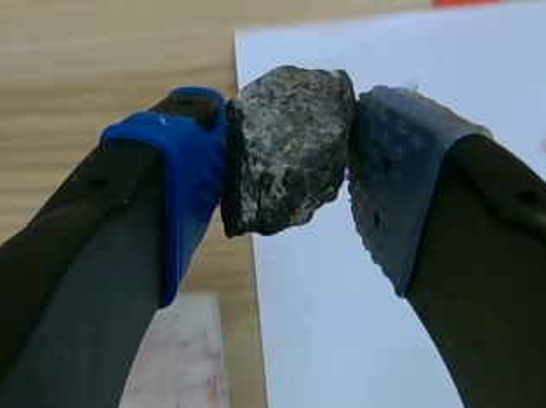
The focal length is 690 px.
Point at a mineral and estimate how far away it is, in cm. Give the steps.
Location: (289, 151)
Opposite edges: (283, 230), (294, 67)
Size in the image = √((294 − 283)² + (230 − 67)²) = 163 px
Actual size ≈ 3.2 cm
Distance from the camera = focal length × actual size / size in the image = 690 × 3.2 / 163 = 13.5 cm
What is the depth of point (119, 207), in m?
0.098
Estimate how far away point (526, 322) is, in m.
0.092
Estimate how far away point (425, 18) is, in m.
0.197
